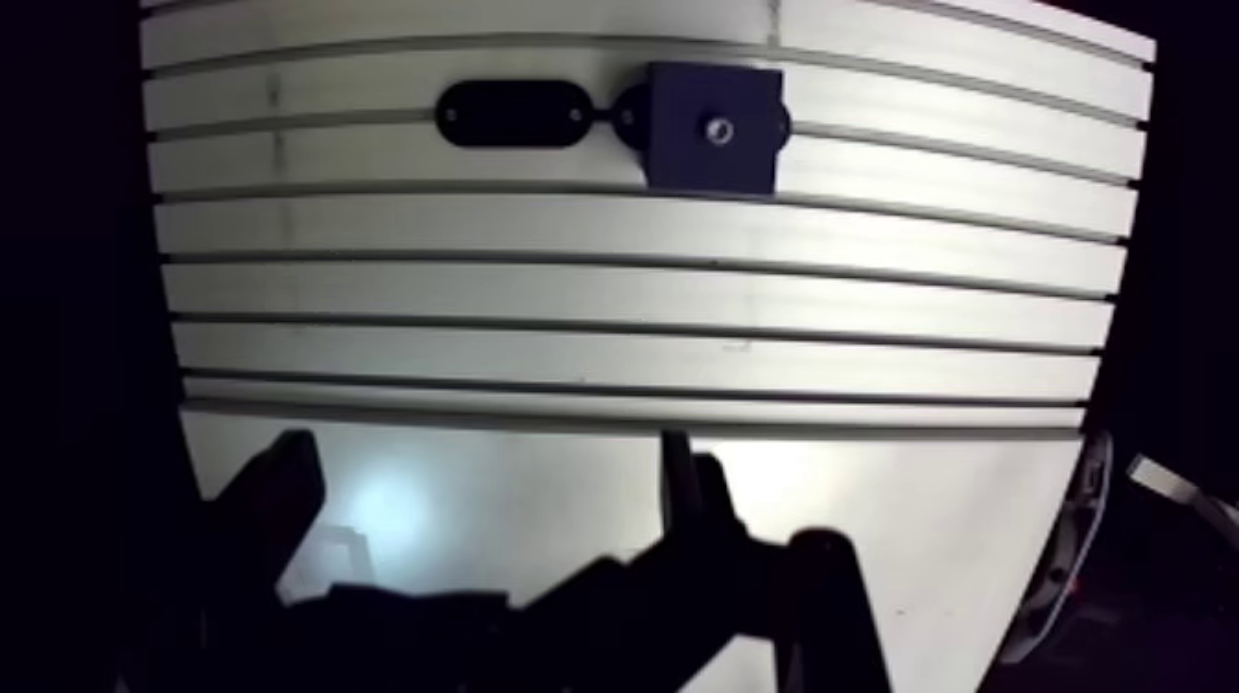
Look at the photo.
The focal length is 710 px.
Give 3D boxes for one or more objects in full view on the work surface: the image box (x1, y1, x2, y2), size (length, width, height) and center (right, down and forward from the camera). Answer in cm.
1. black oval plate: [435, 79, 596, 147], [10.2, 4.2, 2.2], [-6.8, -15.4, 44.0] cm

